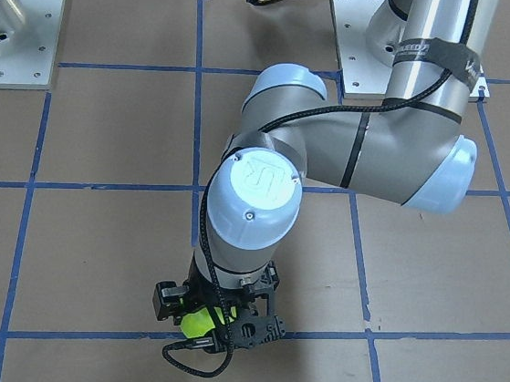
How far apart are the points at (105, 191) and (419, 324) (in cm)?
49.7
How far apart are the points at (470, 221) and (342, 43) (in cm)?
39.7
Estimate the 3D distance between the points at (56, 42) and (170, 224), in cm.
41.9
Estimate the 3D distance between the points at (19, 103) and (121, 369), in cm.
49.3
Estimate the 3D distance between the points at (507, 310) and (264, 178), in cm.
53.5
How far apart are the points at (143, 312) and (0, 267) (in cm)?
21.7
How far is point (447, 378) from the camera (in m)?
0.841
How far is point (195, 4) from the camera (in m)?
1.164
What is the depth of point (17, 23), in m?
1.069
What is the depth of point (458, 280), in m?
0.913
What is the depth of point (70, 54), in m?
1.097
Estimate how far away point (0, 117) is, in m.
1.030
